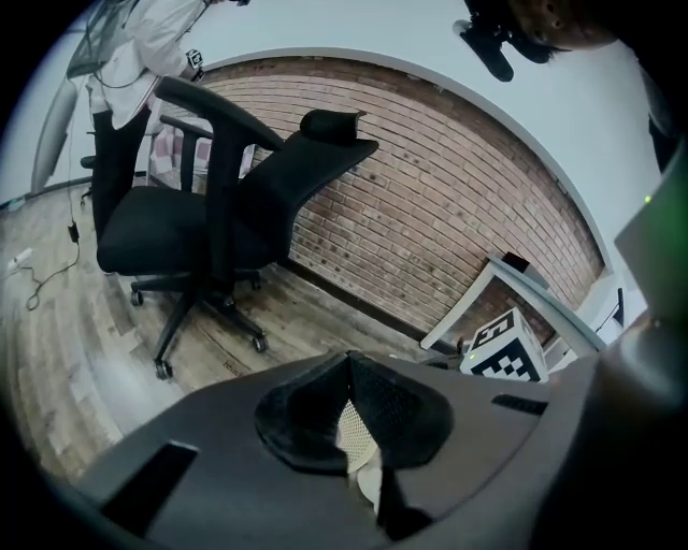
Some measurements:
The brick wall @ (430, 204) nearer to the lens than the black office chair @ (216, 215)? (yes/no)

no

Could you work out the distance between the spot @ (460, 308) and pixel (292, 275)? Give it in m. Reply in plain English.

Measured point to point, the spot @ (460, 308) and pixel (292, 275) are 1.130 meters apart.

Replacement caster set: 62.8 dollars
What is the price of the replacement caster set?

The replacement caster set costs 62.8 dollars.

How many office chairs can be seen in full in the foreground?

There is one office chair in full view in the foreground.

is pixel (292, 275) further away than 0.58 meters from cam
(yes/no)

yes

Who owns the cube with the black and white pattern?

Can't tell from the photo.

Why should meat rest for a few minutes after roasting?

Resting lets the juices settle back into the meat, so less runs out when it is cut.

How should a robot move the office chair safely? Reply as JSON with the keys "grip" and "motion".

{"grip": "hold the backrest or an armrest firmly", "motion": "roll it slowly on its casters, keeping clear of people and cables"}

